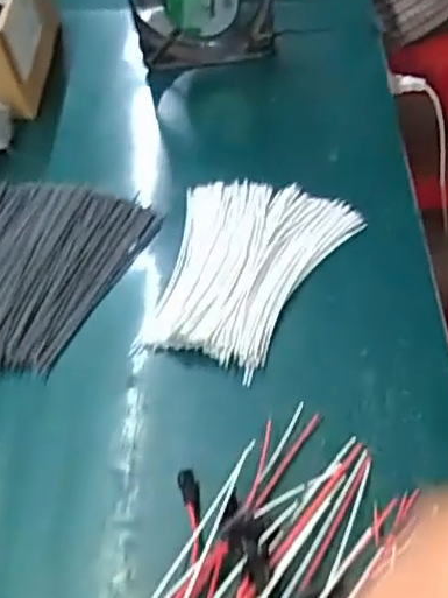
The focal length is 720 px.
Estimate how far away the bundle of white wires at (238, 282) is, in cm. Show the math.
Edge pixels: (313, 196), (244, 384)
Physical size ~ 13.4 cm
Size in pixels = sqrt((313 - 244)**2 + (384 - 196)**2) = 200 px
Depth = focal length * physical size / size in pixels = 720 * 13.4 / 200 = 48.2 cm
